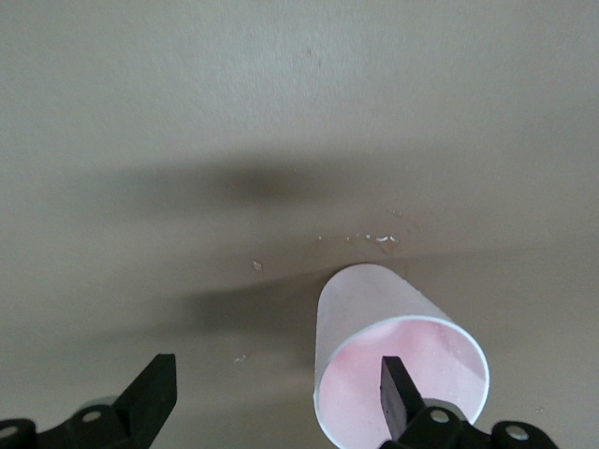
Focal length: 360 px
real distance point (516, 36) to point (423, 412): 19.7 cm
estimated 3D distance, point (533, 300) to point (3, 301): 33.7 cm
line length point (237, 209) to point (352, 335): 10.2 cm
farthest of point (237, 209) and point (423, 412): Point (237, 209)
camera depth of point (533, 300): 24.3 cm
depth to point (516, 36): 19.4 cm
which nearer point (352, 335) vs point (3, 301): Point (352, 335)
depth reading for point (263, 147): 20.1 cm
